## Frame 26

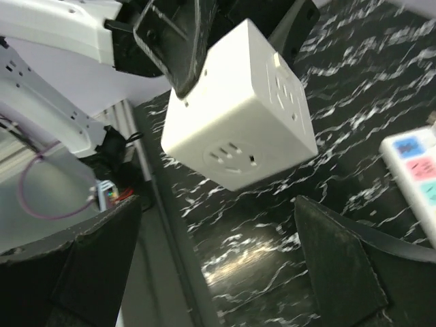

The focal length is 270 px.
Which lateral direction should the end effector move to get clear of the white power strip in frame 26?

left

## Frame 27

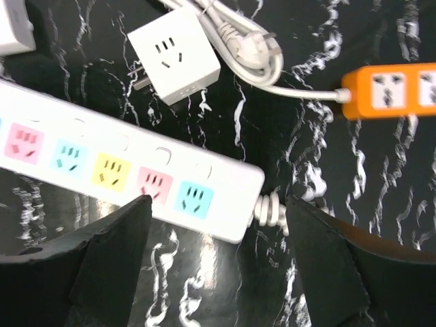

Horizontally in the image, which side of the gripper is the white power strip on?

left

